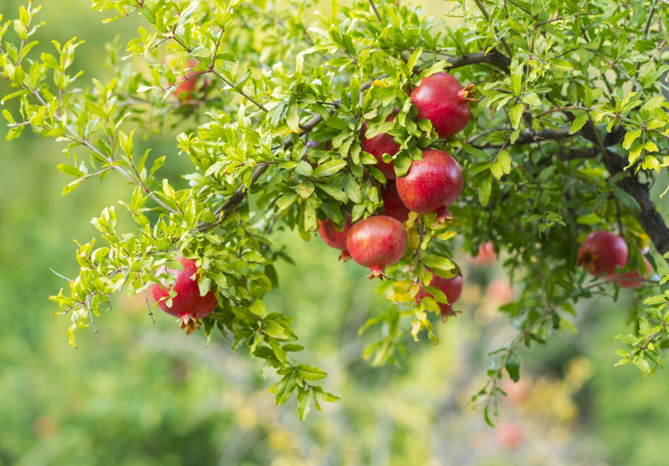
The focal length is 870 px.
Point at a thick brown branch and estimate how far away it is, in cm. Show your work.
Pixel: (315, 119)
Opposite edges: (197, 226), (505, 55)
Apparent size = sqrt((505 - 197)**2 + (226 - 55)**2) = 352 px
True size ~ 42.7 cm
Depth = focal length * true size / apparent size = 870 * 42.7 / 352 = 105.5 cm
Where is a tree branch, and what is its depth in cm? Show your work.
Pixel: (264, 167)
Opposite edges: (199, 229), (383, 76)
Apparent size = sqrt((383 - 199)**2 + (229 - 76)**2) = 239 px
True size ~ 29.0 cm
Depth = focal length * true size / apparent size = 870 * 29.0 / 239 = 105.6 cm
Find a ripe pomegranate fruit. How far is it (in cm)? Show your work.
Pixel: (185, 296)
Opposite edges: (164, 266), (199, 325)
Apparent size = sqrt((199 - 164)**2 + (325 - 266)**2) = 69 px
True size ~ 8.1 cm
Depth = focal length * true size / apparent size = 870 * 8.1 / 69 = 102.1 cm
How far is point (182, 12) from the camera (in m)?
0.962
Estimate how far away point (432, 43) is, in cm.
104.8
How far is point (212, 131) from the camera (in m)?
1.090
